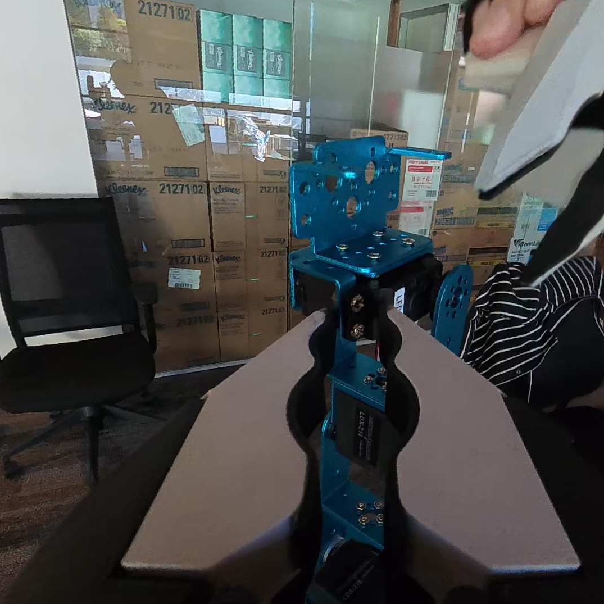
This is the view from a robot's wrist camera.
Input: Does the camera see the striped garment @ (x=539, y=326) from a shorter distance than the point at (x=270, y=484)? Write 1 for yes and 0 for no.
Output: 0
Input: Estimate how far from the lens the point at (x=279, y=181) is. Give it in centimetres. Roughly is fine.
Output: 246 cm
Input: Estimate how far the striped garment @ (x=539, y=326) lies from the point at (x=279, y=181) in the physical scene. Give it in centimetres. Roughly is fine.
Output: 155 cm
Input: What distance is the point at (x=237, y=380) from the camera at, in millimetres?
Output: 102 mm
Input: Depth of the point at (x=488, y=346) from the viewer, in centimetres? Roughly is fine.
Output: 149 cm
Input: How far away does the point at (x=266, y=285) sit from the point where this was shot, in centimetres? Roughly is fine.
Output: 264 cm
